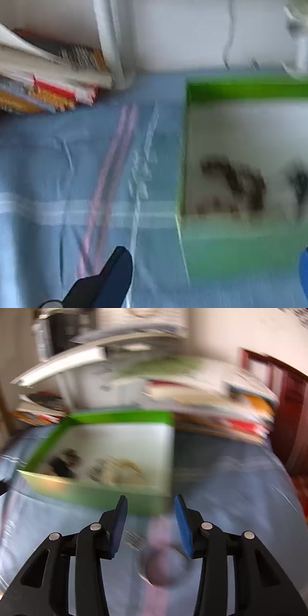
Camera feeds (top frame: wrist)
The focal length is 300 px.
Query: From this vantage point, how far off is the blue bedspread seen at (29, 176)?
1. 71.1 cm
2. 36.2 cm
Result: 2. 36.2 cm
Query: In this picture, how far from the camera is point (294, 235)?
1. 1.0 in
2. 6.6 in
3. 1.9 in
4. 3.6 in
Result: 2. 6.6 in
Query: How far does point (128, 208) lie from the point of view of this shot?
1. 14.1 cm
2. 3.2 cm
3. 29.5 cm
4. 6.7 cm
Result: 3. 29.5 cm
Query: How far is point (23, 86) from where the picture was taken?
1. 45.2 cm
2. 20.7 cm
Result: 1. 45.2 cm
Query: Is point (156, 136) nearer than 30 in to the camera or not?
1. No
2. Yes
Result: 2. Yes
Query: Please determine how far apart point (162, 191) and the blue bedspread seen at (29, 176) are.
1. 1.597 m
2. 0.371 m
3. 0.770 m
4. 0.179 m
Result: 4. 0.179 m
